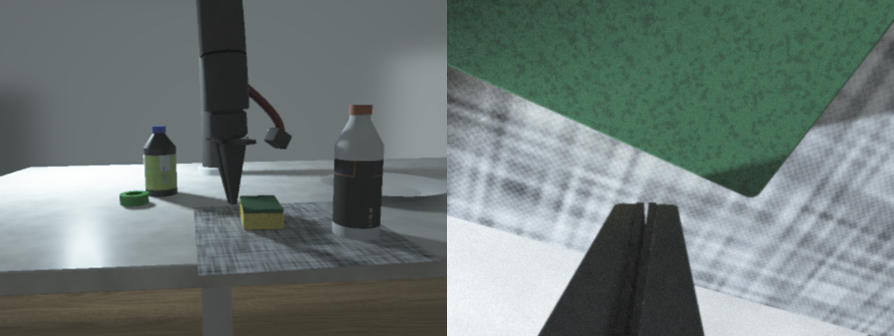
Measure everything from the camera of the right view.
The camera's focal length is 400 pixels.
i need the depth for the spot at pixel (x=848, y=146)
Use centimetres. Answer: Approx. 13.1 centimetres
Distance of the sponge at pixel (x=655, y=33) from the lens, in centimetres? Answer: Approx. 8.3 centimetres
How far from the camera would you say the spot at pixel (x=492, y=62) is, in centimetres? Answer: Approx. 8.8 centimetres
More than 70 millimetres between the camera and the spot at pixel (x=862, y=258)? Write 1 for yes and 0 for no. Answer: 1
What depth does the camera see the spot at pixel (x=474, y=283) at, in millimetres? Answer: Approx. 174 millimetres
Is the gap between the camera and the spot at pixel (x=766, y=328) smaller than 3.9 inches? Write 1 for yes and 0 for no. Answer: 0
